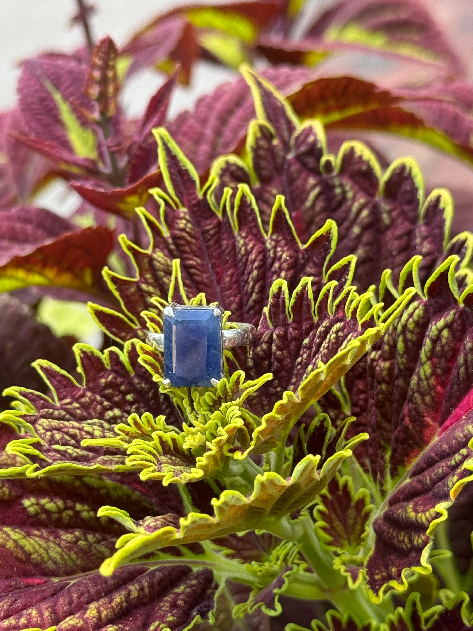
The real width of the ring at 197,344 is roughly 17 mm.
Of the ring at 197,344 and the maroon leaf at 337,191, the one with the larger depth is the maroon leaf.
